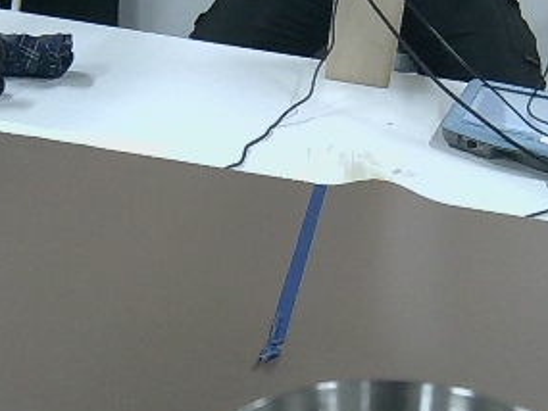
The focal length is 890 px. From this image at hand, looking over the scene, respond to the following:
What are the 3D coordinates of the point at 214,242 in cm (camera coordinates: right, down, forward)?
(-4.0, 2.5, 59.8)

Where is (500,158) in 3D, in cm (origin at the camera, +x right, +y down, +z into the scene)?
(27.2, -5.6, 107.2)

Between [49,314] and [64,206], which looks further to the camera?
[64,206]

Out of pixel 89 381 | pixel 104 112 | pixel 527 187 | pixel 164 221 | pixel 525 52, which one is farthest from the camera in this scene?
pixel 525 52

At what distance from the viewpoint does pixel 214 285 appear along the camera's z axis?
0.55 meters

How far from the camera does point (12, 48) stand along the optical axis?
3.673 ft

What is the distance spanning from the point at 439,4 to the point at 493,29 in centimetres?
10.8

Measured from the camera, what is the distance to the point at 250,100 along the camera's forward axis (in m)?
1.17

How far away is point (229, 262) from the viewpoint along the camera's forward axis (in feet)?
1.90

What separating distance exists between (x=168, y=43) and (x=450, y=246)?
82.5 cm

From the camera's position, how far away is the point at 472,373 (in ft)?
1.61

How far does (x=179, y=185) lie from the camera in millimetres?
675

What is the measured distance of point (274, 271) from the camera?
57.1cm

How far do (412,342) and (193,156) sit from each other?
52.4 centimetres

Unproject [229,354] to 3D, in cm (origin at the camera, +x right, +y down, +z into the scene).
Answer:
(-2.4, 8.2, 48.7)

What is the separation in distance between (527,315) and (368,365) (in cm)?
12.6

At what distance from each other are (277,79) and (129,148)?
0.37m

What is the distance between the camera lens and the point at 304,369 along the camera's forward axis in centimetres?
48.0

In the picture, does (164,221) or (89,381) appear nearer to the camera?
(89,381)

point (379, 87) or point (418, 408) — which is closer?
point (418, 408)

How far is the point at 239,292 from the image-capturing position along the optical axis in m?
0.55

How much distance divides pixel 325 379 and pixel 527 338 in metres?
0.14

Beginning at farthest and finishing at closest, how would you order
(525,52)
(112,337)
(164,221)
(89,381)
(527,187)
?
1. (525,52)
2. (527,187)
3. (164,221)
4. (112,337)
5. (89,381)
